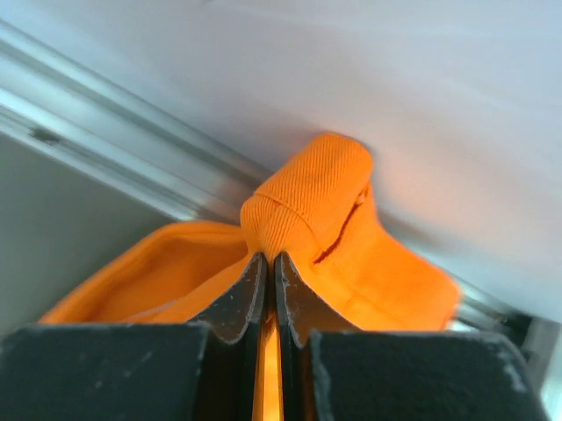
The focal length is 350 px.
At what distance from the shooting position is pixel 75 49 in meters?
0.185

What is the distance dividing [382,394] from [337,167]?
0.131 meters

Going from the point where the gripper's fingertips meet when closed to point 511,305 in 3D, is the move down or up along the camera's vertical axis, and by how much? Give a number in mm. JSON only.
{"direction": "down", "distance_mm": 71}

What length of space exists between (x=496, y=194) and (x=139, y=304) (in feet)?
0.643

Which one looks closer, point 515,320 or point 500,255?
point 500,255

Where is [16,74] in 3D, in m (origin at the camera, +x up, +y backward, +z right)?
(0.079, -0.192, -0.149)

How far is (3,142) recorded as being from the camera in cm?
18.3

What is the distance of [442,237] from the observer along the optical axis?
0.232 meters

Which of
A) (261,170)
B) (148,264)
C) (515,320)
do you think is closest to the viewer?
(148,264)

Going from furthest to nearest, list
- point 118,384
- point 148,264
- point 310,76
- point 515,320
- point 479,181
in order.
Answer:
point 515,320, point 148,264, point 479,181, point 310,76, point 118,384

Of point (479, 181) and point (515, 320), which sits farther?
point (515, 320)

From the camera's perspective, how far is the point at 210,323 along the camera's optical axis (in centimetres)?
7.7

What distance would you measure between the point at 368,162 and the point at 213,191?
0.339ft

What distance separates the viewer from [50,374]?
3.1cm

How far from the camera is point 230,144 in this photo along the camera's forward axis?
8.66 inches

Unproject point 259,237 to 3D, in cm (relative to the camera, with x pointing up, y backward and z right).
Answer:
(-1.0, -14.4, -0.9)

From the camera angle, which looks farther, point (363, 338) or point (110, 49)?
point (110, 49)

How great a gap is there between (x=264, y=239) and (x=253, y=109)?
68 mm

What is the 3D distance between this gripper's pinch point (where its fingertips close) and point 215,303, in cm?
6.1

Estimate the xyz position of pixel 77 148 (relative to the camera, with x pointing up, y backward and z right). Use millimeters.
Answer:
(37, -196, -117)

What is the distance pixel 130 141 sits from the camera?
0.677 feet

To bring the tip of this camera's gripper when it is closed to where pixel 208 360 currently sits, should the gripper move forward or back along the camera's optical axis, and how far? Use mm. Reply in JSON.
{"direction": "back", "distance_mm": 116}

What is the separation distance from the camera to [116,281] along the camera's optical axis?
0.194m

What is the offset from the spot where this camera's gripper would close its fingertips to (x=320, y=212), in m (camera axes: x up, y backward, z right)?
(0.020, 0.000, 0.021)

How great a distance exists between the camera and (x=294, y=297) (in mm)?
94

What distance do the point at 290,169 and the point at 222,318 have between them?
9.1 centimetres

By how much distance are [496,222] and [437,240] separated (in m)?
0.066
